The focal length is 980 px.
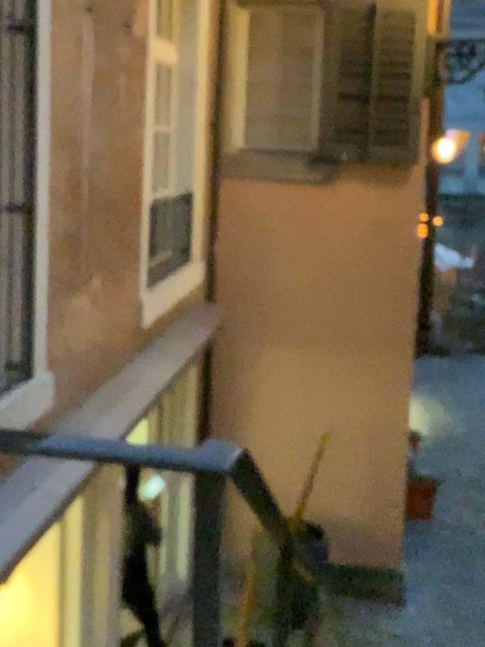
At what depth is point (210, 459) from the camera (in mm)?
1194

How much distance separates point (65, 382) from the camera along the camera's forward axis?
14.7 ft

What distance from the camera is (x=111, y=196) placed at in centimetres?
490

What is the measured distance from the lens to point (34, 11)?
3.70 metres

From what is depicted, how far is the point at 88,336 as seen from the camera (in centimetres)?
474
